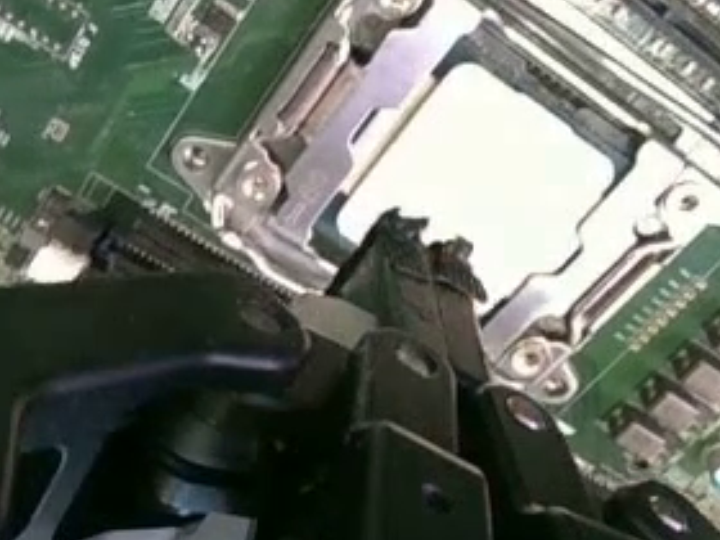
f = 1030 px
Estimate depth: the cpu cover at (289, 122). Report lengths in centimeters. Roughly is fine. 19
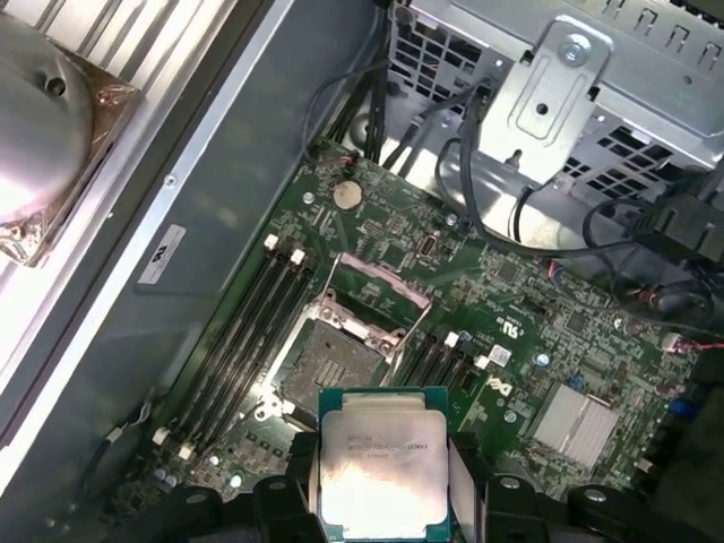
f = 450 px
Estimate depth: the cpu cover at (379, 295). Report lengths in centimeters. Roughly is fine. 31
